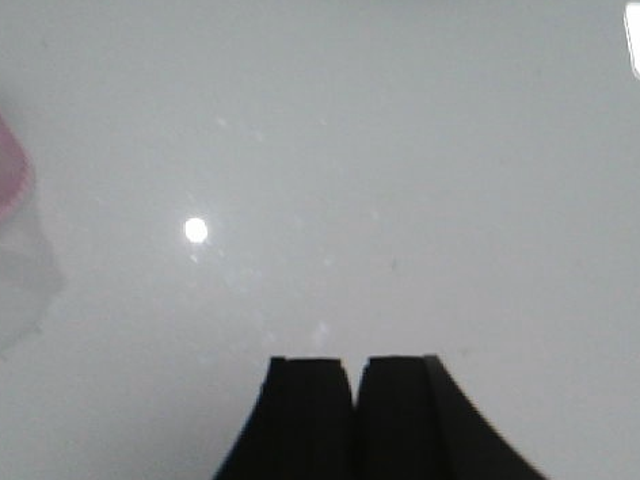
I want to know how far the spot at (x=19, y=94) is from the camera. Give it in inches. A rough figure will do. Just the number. 18
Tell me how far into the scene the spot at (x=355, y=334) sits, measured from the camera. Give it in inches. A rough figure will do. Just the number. 14
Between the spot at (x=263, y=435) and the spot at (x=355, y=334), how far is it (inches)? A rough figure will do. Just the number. 11
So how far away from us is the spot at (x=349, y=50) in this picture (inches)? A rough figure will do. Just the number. 19
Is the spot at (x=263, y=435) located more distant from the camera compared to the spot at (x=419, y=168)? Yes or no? no
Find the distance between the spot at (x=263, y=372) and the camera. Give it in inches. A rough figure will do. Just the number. 14
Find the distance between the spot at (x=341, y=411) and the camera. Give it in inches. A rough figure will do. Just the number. 4
